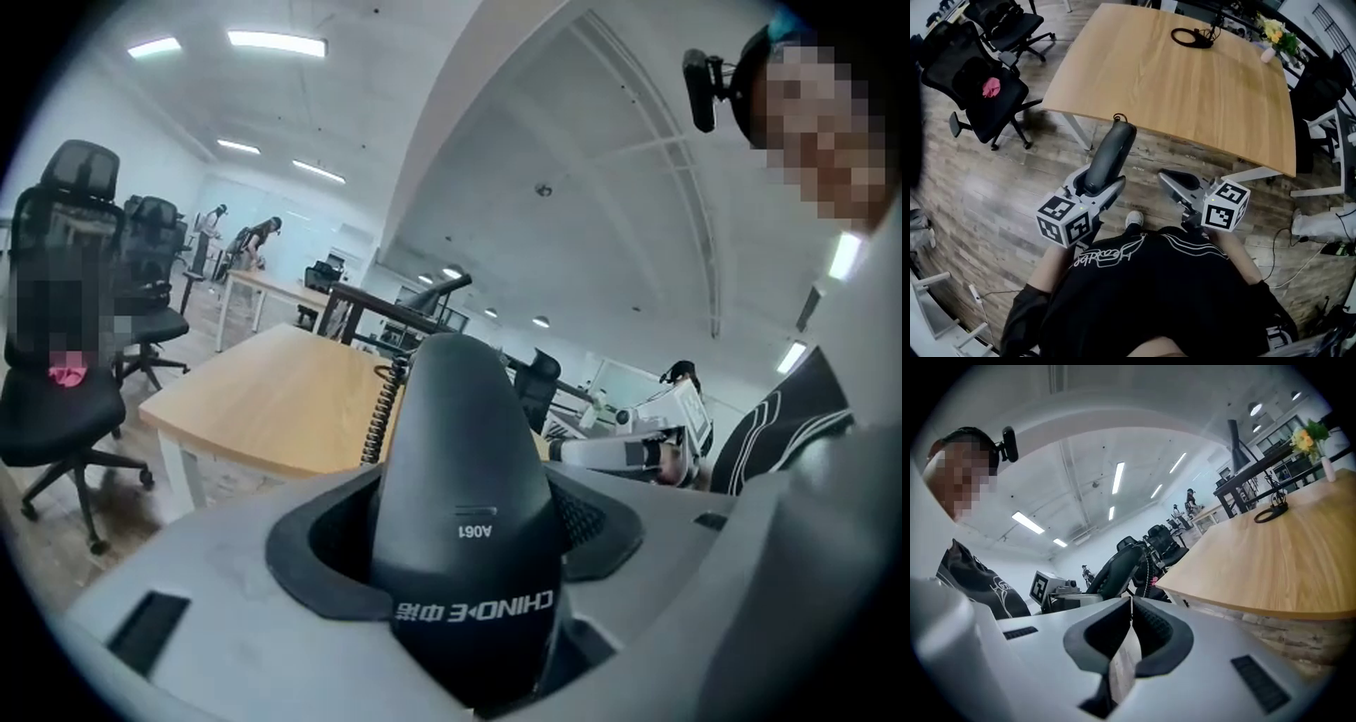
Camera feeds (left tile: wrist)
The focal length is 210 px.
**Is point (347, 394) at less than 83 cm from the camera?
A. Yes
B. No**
A. Yes

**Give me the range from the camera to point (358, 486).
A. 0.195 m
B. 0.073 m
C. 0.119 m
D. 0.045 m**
B. 0.073 m

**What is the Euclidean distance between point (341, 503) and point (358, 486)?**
0.013 m

